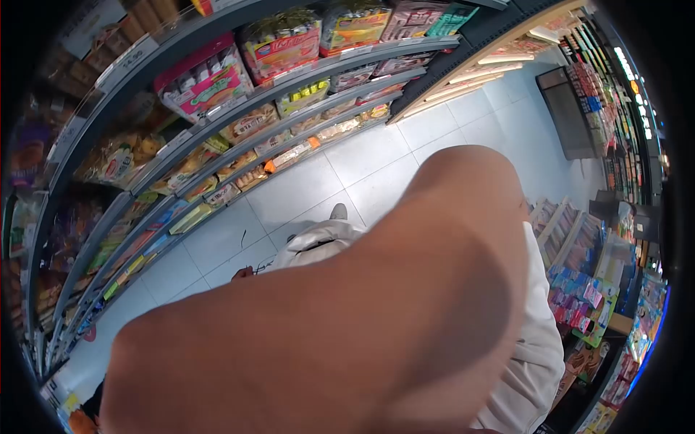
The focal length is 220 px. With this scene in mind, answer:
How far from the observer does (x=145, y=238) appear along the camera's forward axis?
0.86 meters

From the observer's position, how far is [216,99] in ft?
1.20

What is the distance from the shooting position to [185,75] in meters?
0.27

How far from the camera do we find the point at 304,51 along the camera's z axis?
37.2 centimetres

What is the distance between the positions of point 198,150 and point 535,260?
75.6 cm

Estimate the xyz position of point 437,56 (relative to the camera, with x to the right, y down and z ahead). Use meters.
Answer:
(0.448, -0.758, 0.682)

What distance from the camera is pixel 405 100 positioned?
1118 millimetres

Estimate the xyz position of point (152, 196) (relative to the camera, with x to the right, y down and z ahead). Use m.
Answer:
(-0.702, -0.124, 0.632)

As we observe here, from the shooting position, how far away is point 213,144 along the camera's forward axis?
1.888ft

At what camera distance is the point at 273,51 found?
12.74 inches

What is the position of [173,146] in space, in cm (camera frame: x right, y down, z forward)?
(-39.5, -20.0, 40.7)

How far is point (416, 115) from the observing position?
5.022 ft

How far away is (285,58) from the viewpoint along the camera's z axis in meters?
0.38
